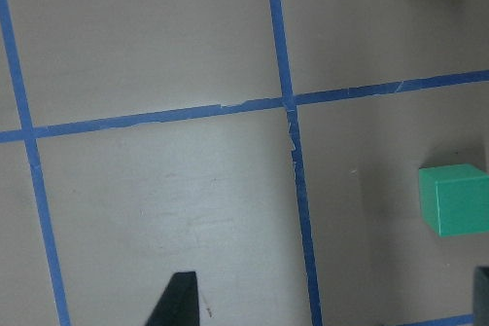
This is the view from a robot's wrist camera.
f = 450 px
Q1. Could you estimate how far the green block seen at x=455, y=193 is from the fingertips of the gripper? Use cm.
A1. 25.8 centimetres

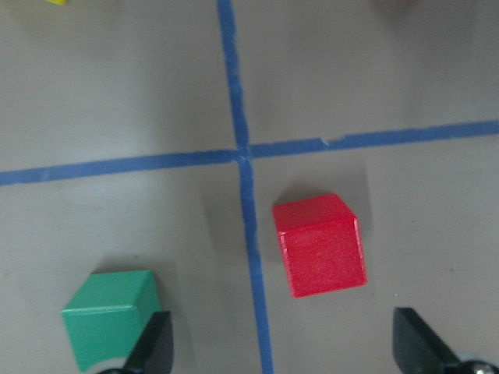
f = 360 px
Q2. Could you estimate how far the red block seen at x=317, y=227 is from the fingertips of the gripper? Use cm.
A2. 7.3 centimetres

